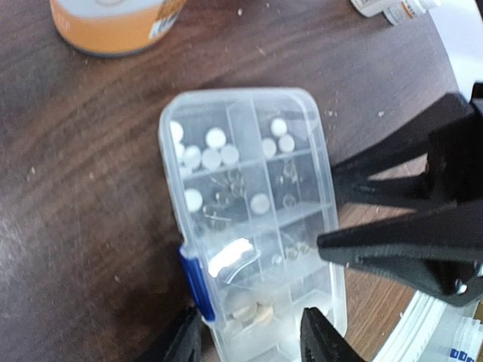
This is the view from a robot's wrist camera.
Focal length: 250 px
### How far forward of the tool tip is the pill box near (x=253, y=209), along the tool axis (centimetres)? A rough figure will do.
Around 3cm

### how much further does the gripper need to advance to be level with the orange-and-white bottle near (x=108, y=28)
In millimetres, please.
Around 11mm

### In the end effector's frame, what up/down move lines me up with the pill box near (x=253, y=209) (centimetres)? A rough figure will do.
4cm up

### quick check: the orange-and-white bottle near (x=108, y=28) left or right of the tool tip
Left

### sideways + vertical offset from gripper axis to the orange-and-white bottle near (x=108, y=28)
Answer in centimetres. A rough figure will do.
4cm to the left / 11cm up

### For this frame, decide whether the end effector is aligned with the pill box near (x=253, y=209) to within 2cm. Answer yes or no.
No

